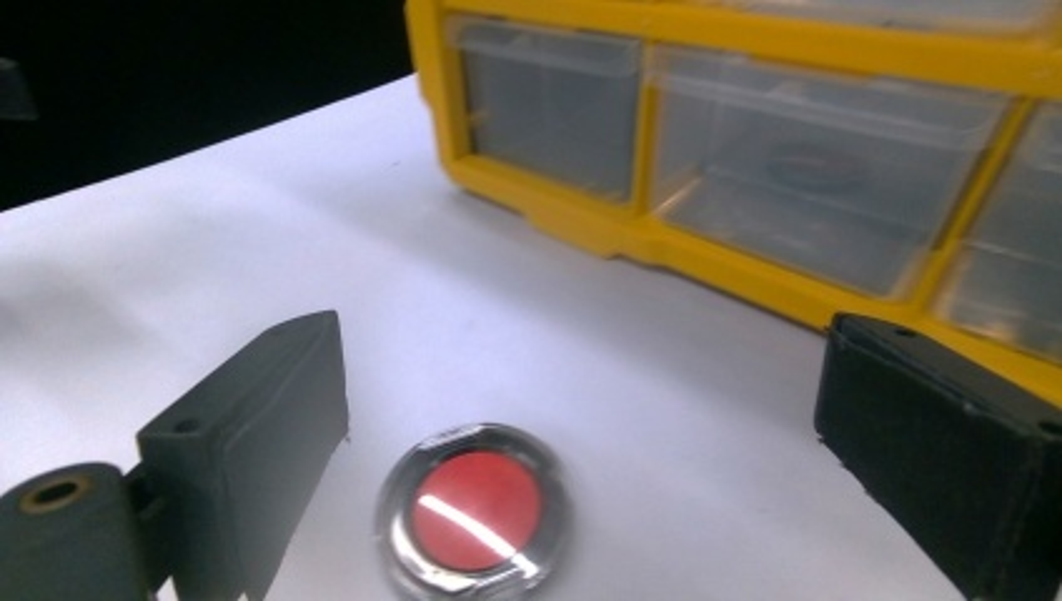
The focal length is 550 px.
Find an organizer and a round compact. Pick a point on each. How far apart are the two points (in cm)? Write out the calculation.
Organizer: pixel (805, 156), depth ≈ 20.7 cm
Round compact: pixel (474, 499), depth ≈ 17.3 cm
Gap in the image plane ≈ 17.1 cm
Depth gap = 20.7 - 17.3 = 3.4 cm
Total distance = √(gap in the image plane² + depth gap²) = √(17.1² + 3.4²) = 17.4 cm
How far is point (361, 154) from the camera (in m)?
0.404
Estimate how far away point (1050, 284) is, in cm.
17.5
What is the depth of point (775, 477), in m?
0.182
